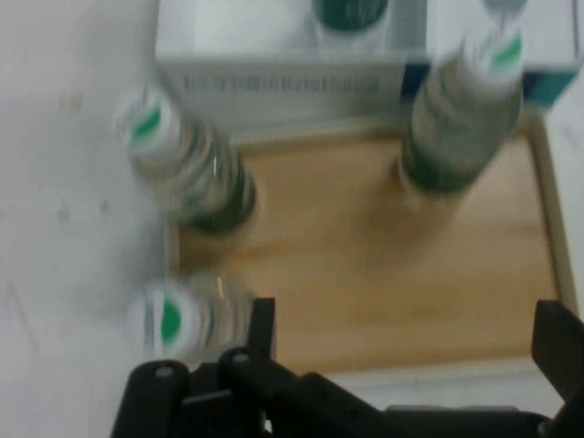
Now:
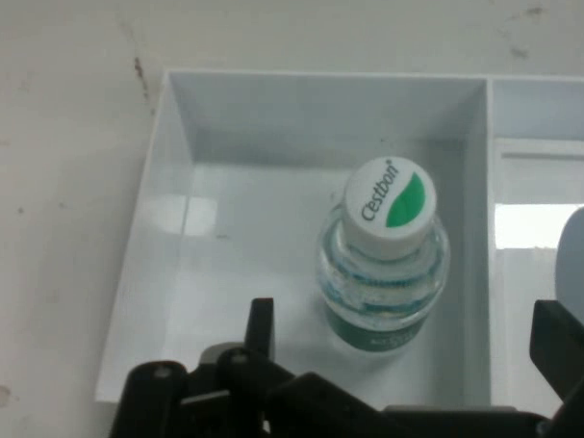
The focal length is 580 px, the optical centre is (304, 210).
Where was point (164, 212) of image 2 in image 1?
out of view
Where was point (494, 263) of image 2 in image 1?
out of view
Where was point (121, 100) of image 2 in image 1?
out of view
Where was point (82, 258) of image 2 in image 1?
[119, 2]
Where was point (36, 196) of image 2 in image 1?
out of view
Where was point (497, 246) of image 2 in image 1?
out of view
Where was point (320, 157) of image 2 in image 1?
out of view
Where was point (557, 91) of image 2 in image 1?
out of view
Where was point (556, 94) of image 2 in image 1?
out of view
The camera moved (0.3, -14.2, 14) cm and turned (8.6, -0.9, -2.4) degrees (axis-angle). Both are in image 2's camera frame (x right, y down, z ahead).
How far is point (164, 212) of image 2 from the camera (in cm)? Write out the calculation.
In image 1: out of view, so can't triangulate
Estimated depth ~ 35.8 cm
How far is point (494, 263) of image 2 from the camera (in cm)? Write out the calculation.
In image 1: out of view, so can't triangulate
Estimated depth ~ 30.5 cm
